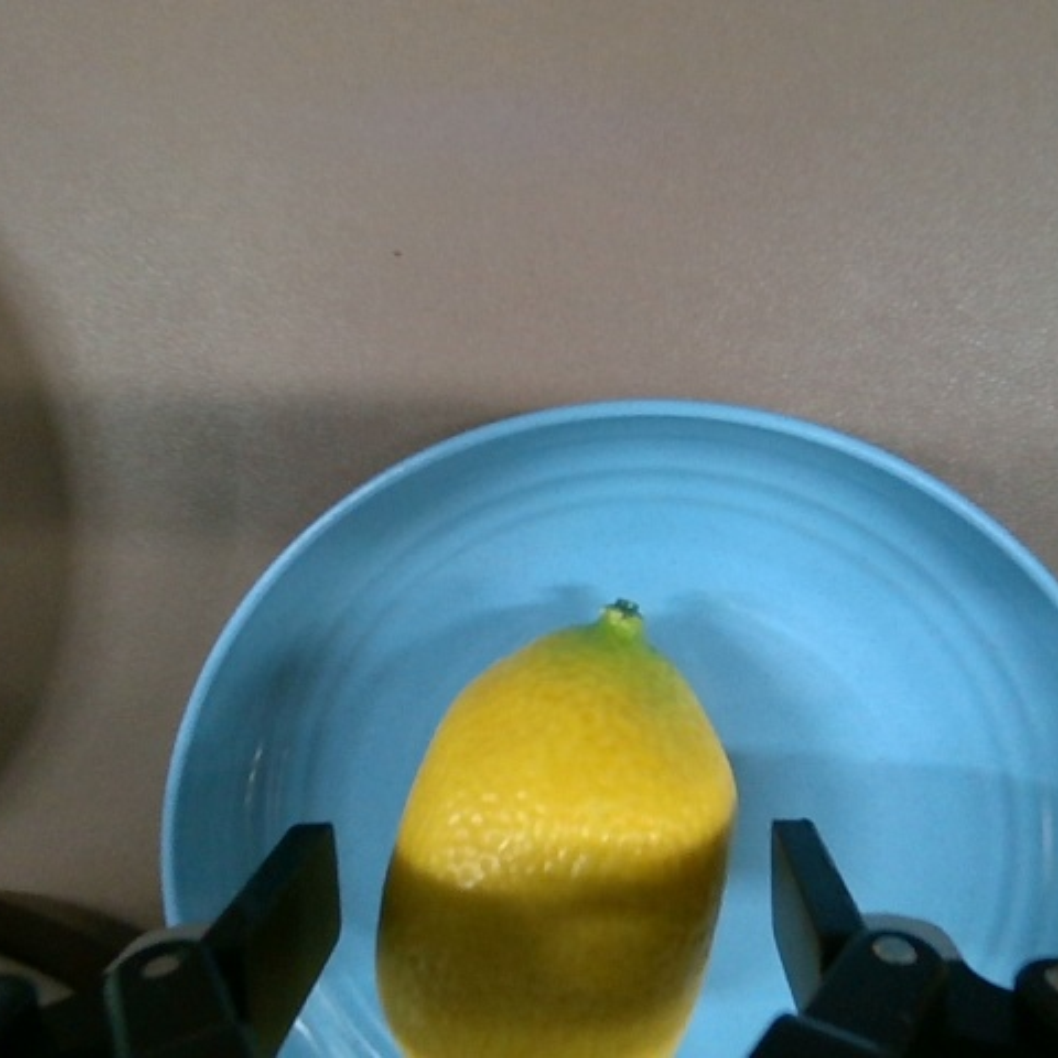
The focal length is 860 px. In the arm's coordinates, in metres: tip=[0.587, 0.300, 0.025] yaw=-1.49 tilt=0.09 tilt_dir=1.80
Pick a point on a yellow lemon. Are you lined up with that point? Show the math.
Yellow lemon: pixel (560, 838)
Where the gripper would land: (555, 843)
Gap right in the image ≈ 0.006 m
Gap up in the image ≈ 0.018 m
Image right, in the arm's axes = (cos(yaw), sin(yaw)) = (cos(-1.49), sin(-1.49)) = (0.081, -0.997)
Image up, in the arm's axes = (-sin(yaw), cos(yaw)) = (0.997, 0.081)
Move = gap right * image right + gap up * image up = 0.006 * (0.081, -0.997) + 0.018 * (0.997, 0.081) = (0.018, -0.005) m
Target = tip + move = (0.587, 0.300) + (0.018, -0.005) = (0.605, 0.295) m
Distance to move = sqrt(0.018^2 + (-0.005)^2) = 0.019 m
Lined up (within 0.02 m)? 0.019 < 0.02, so yes
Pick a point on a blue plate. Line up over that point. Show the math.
Blue plate: pixel (959, 640)
Where the gripper would land: (555, 843)
Gap right in the image ≈ 0.080 m
Gap up in the image ≈ 0.037 m
Image right, in the arm's axes = (cos(yaw), sin(yaw)) = (cos(-1.49), sin(-1.49)) = (0.081, -0.997)
Image up, in the arm's axes = (-sin(yaw), cos(yaw)) = (0.997, 0.081)
Move = gap right * image right + gap up * image up = 0.080 * (0.081, -0.997) + 0.037 * (0.997, 0.081) = (0.043, -0.077) m
Target = tip + move = (0.587, 0.300) + (0.043, -0.077) = (0.630, 0.223) m
Distance to move = sqrt(0.043^2 + (-0.077)^2) = 0.088 m
Already lined up (within 0.02 m)? 0.088 >= 0.02, so no
